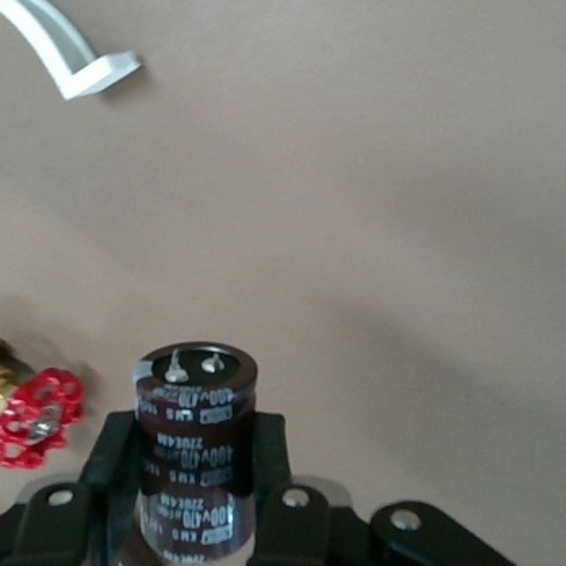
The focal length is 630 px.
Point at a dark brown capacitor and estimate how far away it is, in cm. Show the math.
Location: (191, 461)
Endpoints: (195, 342), (195, 561)
Apparent size = 561 - 342 = 219 px
Actual size ≈ 5.3 cm
Distance from the camera = focal length · actual size / apparent size = 630 · 5.3 / 219 = 15.2 cm
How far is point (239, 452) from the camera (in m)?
0.15
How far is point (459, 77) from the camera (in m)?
0.24
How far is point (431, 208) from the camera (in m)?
0.25
